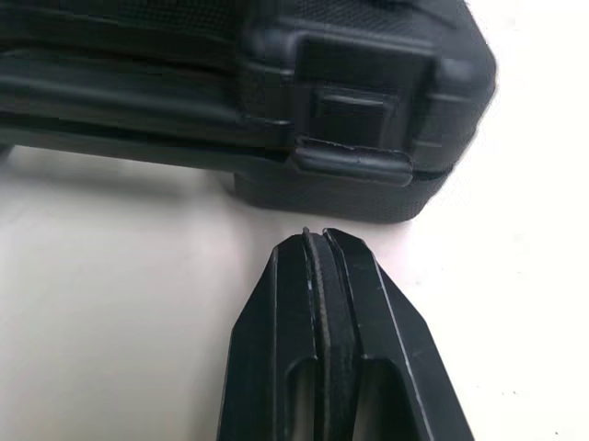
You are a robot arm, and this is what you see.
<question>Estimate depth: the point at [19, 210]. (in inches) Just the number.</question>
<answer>4.2</answer>
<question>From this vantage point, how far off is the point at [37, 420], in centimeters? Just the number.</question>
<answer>7.9</answer>
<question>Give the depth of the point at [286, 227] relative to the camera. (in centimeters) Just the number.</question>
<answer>11.4</answer>
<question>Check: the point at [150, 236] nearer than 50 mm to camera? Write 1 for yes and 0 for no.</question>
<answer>0</answer>
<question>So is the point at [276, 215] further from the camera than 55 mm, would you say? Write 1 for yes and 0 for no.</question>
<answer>1</answer>
